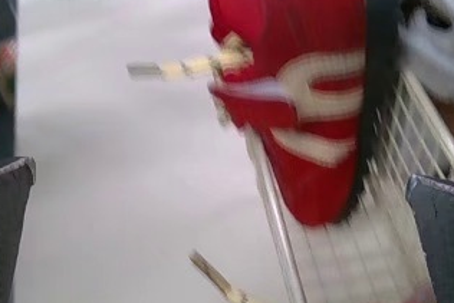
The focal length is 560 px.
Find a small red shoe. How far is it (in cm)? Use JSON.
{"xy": [311, 3], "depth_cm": 21.0}
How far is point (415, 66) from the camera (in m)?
0.221
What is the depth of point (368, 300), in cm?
29.0
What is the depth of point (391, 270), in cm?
29.8
